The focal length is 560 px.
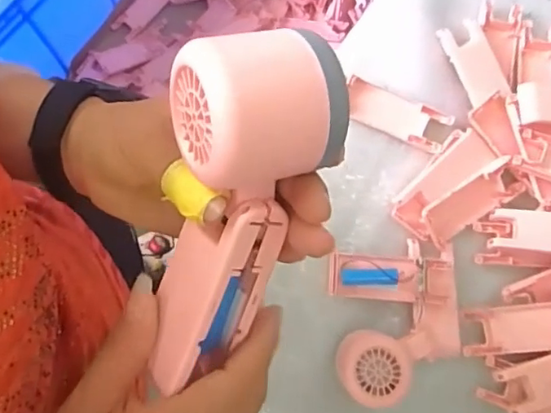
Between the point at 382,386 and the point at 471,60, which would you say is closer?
the point at 382,386

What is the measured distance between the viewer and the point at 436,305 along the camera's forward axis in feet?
1.624

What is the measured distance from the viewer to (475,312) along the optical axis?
20.21 inches

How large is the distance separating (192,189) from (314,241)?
54mm

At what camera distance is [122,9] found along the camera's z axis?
0.836 meters

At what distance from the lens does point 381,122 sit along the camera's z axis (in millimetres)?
540

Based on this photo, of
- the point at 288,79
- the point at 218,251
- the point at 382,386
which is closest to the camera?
the point at 288,79

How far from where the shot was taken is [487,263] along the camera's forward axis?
0.521m

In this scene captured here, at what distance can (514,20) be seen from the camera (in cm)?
55.7

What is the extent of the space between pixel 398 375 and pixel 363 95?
256 mm

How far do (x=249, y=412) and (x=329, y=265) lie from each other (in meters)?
0.261

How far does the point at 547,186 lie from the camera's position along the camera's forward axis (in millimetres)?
521

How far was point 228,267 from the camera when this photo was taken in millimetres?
234

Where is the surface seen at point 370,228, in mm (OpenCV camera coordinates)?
(87, 20, 523)

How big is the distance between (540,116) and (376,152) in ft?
0.475

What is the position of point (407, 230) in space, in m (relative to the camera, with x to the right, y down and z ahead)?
(0.121, 0.021, 0.523)

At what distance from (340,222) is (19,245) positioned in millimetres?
315

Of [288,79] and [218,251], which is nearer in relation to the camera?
[288,79]

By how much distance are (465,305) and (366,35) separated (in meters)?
0.272

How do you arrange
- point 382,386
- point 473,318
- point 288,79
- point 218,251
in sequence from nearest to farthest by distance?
point 288,79 → point 218,251 → point 382,386 → point 473,318

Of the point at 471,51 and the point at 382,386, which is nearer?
the point at 382,386

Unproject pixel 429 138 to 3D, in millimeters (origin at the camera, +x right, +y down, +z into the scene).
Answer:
(145, -65, 533)

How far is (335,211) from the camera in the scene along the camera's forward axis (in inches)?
20.54
